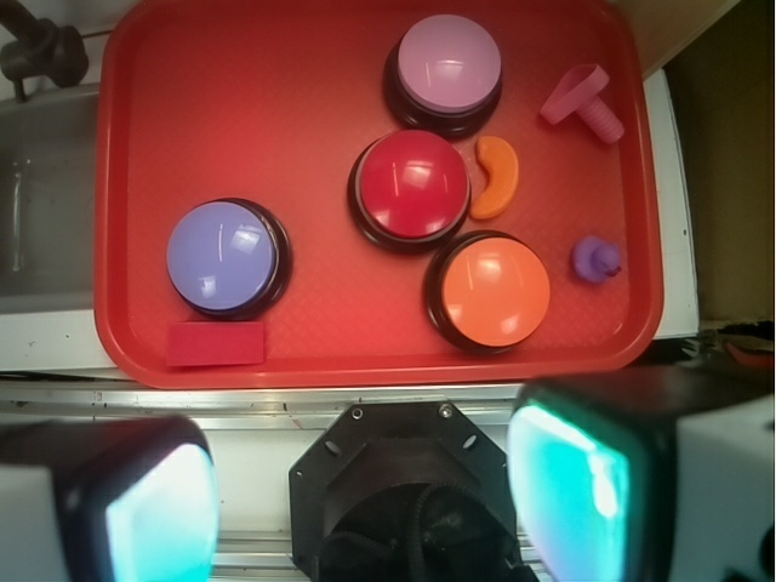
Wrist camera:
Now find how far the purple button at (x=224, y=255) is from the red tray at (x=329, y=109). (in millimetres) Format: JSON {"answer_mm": 137}
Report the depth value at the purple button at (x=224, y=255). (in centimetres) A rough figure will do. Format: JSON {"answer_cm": 27}
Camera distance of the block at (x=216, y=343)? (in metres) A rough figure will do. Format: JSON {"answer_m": 0.28}
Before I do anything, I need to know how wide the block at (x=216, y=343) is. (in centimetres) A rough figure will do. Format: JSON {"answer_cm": 3}
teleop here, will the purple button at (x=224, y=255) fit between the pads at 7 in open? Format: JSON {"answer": true}
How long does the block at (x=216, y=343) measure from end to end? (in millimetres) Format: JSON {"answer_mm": 67}
